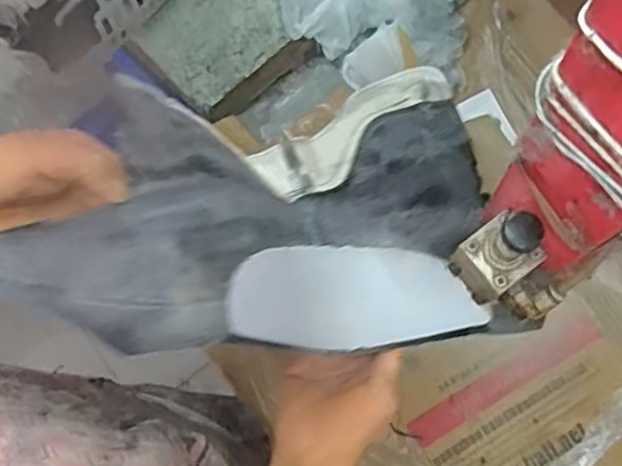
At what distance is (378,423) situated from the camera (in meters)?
0.41

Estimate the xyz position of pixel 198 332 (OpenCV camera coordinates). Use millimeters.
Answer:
(-56, 51, 338)

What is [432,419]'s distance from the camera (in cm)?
62.2

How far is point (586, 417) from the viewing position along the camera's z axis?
59.7 centimetres

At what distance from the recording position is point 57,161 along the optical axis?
0.35 m

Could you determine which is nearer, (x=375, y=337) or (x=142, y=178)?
(x=142, y=178)

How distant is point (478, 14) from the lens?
68.6 cm

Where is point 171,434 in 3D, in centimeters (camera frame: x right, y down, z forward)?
(-7.8, 11.6, 38.0)

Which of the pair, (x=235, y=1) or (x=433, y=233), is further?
(x=235, y=1)

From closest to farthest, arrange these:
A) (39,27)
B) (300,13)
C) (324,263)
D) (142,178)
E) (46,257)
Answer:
(46,257), (142,178), (324,263), (39,27), (300,13)

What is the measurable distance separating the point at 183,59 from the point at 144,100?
276 millimetres

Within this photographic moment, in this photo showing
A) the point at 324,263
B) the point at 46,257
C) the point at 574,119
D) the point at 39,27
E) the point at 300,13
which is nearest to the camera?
the point at 574,119

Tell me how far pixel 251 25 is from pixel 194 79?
0.08 metres

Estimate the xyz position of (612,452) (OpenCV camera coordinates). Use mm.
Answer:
(293, 213, 598)

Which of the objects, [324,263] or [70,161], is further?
[324,263]

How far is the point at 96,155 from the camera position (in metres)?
0.36

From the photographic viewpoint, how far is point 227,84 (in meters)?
0.67

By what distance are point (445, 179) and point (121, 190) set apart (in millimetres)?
235

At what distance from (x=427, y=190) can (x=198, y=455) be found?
0.24 meters

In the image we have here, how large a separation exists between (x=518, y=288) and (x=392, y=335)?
0.10 meters

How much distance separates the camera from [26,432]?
299 millimetres

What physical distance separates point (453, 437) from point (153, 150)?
1.324 ft

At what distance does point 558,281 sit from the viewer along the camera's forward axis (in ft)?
1.14
